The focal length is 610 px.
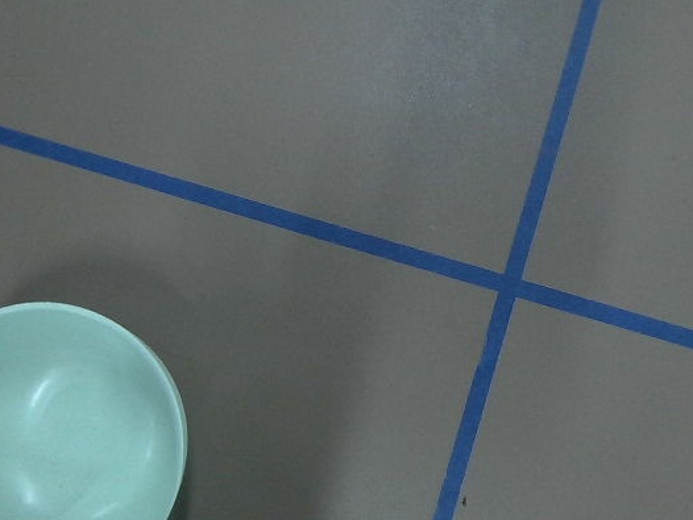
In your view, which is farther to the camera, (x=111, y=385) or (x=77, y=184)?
(x=77, y=184)

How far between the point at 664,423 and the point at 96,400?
0.303 metres

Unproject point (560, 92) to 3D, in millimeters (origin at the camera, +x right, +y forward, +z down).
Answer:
(120, 339, -93)

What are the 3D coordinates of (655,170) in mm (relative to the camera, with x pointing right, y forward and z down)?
(171, 333, -50)

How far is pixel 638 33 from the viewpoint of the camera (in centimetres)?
34.0

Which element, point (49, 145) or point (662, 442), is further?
point (49, 145)

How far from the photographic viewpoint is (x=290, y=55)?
0.347 meters

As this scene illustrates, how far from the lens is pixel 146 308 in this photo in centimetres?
33.6

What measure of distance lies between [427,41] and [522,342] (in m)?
0.176

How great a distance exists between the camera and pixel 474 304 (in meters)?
0.329

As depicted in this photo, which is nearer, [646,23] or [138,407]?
[138,407]

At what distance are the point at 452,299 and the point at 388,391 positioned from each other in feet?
0.201

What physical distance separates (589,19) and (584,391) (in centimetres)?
20.8

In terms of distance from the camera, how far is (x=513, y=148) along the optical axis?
0.337m

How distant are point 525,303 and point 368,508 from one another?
13.9cm

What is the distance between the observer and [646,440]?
319 millimetres

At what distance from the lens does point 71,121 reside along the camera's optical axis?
34.8 cm

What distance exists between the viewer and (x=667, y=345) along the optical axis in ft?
1.060

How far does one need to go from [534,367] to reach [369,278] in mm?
102

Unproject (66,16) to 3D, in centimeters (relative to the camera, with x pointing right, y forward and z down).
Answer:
(-15.9, 35.4, -13.9)

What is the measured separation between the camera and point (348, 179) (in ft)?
1.111
